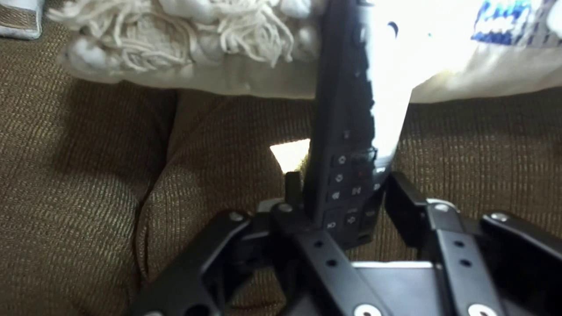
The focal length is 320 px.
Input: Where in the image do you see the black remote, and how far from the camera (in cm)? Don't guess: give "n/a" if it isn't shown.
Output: [347, 144], 14.3 cm
